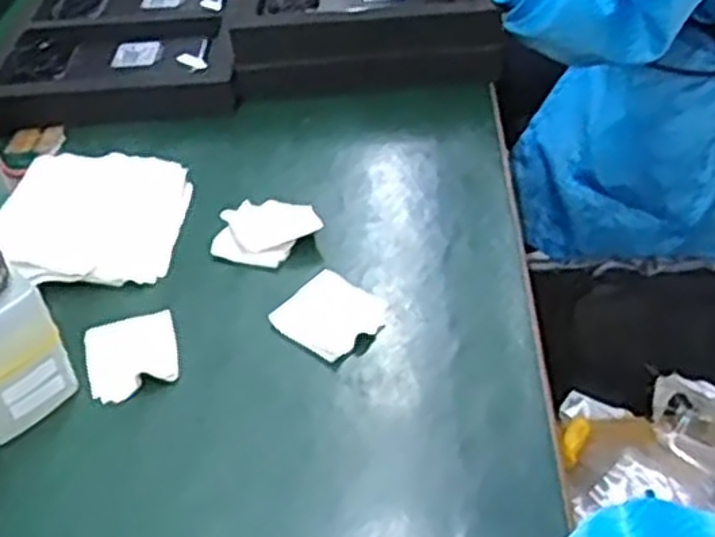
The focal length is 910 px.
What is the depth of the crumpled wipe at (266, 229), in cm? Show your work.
Opposite edges: (220, 212), (321, 228)
Real size: about 6.7 cm
Apparent size = sqrt((321 - 220)^2 + (228 - 212)^2) = 102 px
Depth = focal length * real size / apparent size = 910 * 6.7 / 102 = 59.8 cm
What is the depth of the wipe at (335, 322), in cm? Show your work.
Opposite edges: (268, 318), (387, 307)
Real size: about 7.1 cm
Apparent size = sqrt((387 - 268)^2 + (318 - 307)^2) = 120 px
Depth = focal length * real size / apparent size = 910 * 7.1 / 120 = 53.8 cm
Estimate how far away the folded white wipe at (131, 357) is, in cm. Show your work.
Opposite edges: (86, 369), (178, 348)
Real size: about 5.4 cm
Apparent size = sqrt((178 - 86)^2 + (369 - 348)^2) = 94 px
Depth = focal length * real size / apparent size = 910 * 5.4 / 94 = 52.3 cm
